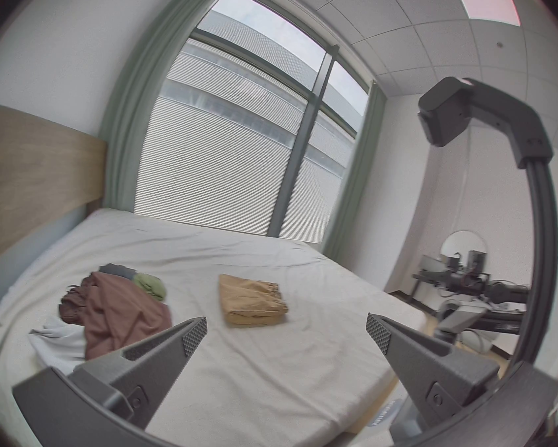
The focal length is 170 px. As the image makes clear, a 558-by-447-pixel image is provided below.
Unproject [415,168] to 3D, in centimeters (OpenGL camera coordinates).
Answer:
(169.9, 71.9, -173.6)

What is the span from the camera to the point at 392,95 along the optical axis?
198.8 cm

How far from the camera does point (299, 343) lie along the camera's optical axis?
0.47m

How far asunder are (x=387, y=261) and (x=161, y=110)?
9.135 ft

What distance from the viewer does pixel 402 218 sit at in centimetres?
180.4

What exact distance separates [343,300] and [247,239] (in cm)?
89.3

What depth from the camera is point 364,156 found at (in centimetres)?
210.1

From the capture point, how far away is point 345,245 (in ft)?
7.52

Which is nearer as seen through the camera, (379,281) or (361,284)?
(361,284)

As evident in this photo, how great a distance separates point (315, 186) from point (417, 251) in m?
1.84

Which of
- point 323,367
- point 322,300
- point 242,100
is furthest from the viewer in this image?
point 242,100

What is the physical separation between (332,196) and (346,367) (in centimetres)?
199.4

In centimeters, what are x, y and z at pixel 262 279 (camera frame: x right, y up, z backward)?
(-8.1, -27.8, -82.1)

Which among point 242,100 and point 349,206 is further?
point 349,206

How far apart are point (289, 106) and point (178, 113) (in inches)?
43.39

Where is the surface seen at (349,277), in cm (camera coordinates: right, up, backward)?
(55.3, -42.3, -124.4)

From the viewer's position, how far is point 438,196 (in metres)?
1.96

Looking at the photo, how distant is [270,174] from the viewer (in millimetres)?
1752

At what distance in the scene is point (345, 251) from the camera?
7.536ft

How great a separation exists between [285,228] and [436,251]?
2212 millimetres

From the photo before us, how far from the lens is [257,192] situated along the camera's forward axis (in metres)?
1.73

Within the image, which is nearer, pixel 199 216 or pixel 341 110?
pixel 199 216

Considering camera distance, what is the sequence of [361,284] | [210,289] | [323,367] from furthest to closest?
[361,284], [210,289], [323,367]
